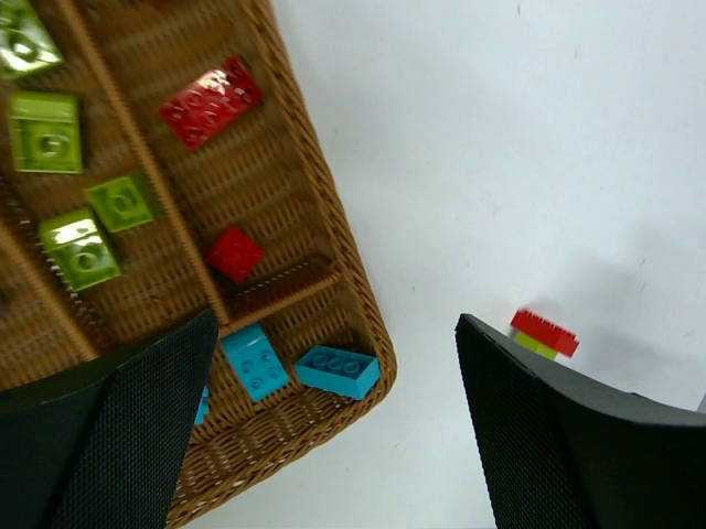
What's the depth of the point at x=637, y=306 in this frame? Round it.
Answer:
~0.56 metres
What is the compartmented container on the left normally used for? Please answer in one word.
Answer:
Storage
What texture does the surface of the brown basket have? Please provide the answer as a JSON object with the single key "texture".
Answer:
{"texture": "woven"}
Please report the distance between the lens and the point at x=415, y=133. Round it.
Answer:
~0.38 metres
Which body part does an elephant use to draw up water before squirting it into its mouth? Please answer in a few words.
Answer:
Its trunk
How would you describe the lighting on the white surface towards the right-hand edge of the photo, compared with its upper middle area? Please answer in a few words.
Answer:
Dimmer, with soft shadows
